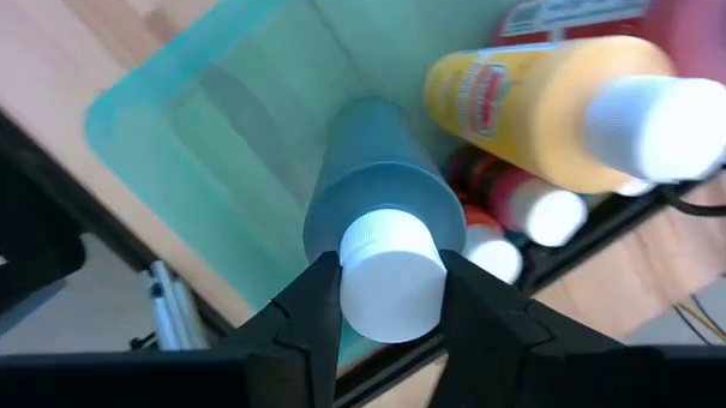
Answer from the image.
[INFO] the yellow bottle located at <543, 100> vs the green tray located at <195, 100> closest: the yellow bottle
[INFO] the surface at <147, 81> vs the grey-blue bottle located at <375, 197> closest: the grey-blue bottle located at <375, 197>
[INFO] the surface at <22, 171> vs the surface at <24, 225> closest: the surface at <22, 171>
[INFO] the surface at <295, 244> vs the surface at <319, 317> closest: the surface at <319, 317>
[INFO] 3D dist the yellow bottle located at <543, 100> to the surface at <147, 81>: 19.0 centimetres
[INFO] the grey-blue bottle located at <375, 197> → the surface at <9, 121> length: 24.1 centimetres
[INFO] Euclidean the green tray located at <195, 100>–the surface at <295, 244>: 11.0 centimetres
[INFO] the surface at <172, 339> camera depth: 24.6 centimetres
